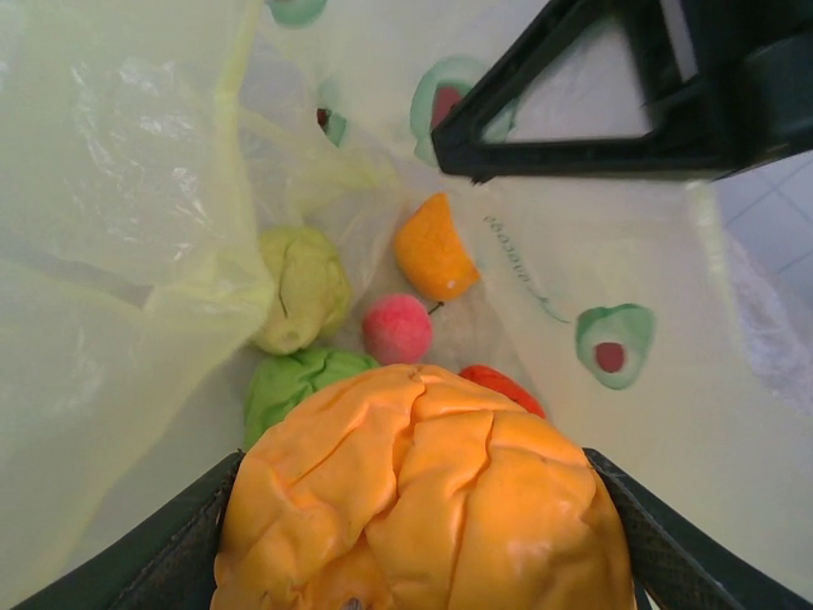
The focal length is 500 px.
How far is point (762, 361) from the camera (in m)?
0.395
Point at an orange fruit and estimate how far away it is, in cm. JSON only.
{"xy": [418, 496], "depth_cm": 7.5}
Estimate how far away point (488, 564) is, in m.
0.068
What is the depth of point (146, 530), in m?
0.065
